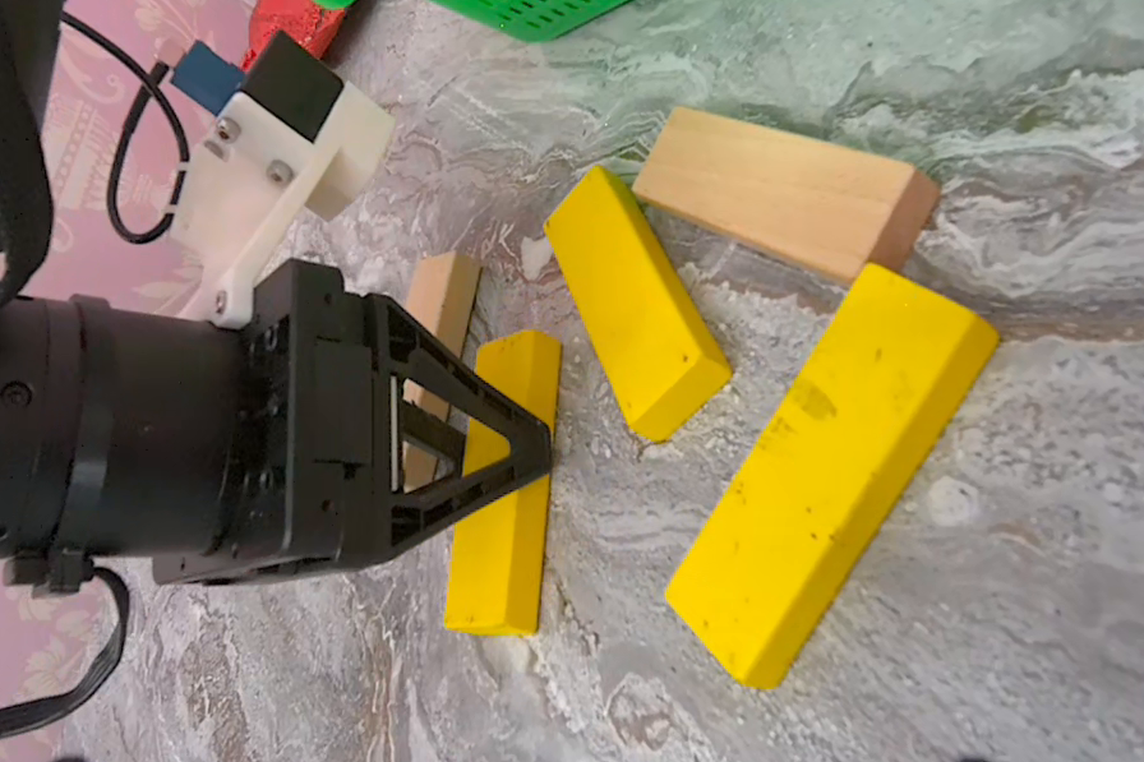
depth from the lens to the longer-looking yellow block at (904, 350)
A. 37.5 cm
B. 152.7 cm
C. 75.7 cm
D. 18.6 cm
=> D
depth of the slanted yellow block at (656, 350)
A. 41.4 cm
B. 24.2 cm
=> B
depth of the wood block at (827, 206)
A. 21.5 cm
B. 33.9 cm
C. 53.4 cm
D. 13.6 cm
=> A
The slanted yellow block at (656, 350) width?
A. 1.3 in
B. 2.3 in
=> A
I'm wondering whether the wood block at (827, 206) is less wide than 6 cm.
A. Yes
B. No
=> A
